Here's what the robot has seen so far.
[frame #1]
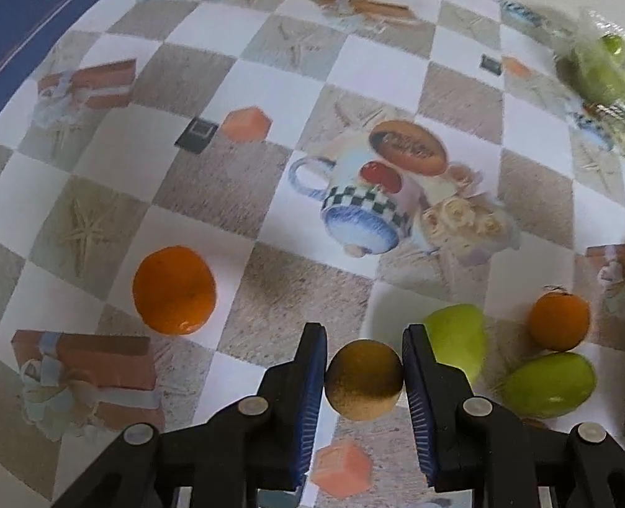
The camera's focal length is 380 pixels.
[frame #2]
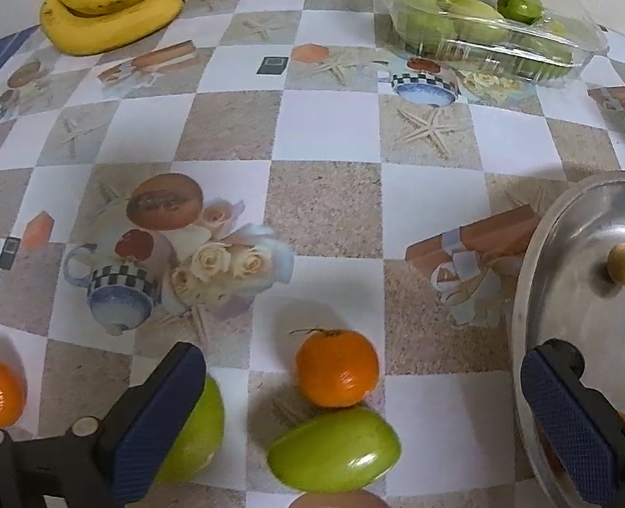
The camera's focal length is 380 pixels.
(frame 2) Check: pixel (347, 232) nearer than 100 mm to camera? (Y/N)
N.
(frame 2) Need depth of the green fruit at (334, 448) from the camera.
135 mm.
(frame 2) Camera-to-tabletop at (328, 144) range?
229 mm.
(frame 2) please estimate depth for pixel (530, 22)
263 mm.
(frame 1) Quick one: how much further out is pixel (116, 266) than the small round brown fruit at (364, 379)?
84 mm.
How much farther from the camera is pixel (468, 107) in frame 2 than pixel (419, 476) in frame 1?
76 mm.
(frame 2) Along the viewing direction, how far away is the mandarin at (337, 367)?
148 mm.
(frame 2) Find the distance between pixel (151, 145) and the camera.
238 mm.
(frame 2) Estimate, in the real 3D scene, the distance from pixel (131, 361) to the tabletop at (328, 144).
171 mm.
